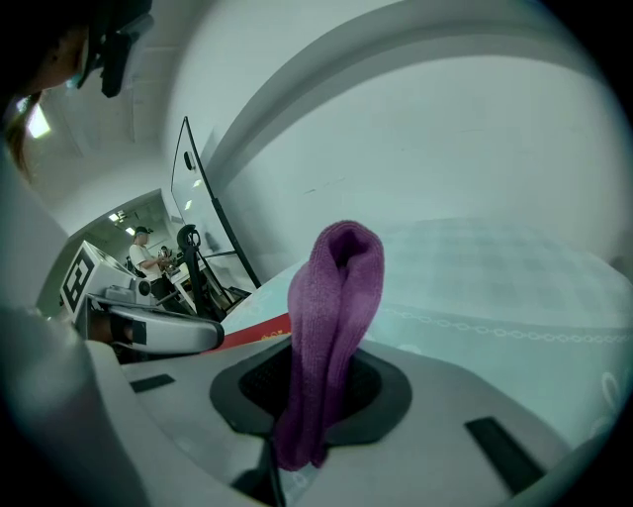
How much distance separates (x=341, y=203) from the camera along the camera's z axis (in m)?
0.647

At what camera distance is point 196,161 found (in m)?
0.603

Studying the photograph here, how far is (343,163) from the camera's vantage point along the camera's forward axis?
1.807 feet

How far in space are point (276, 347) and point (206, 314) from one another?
104.6 cm

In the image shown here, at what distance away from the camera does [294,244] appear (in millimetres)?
955

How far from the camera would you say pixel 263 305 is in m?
0.367

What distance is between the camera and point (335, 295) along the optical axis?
8.3 centimetres

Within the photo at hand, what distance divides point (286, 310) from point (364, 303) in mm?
277

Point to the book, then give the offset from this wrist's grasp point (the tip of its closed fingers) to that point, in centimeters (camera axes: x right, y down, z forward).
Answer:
(260,329), offset (-8.2, 6.3, 11.1)

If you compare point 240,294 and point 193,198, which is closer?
point 193,198

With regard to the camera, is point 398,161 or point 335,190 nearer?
point 398,161

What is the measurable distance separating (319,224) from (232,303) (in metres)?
1.625

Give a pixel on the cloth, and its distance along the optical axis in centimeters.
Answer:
(332, 288), 8.3 centimeters

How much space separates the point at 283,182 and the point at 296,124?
0.992 ft

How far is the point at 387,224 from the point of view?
0.573 metres

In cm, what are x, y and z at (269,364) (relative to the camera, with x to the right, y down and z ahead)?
(-2.4, 5.6, 6.6)

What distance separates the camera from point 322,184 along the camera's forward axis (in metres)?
0.649

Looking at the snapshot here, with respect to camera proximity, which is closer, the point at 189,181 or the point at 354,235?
the point at 354,235

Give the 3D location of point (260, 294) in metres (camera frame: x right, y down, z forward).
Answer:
(-0.165, 0.112, 0.423)
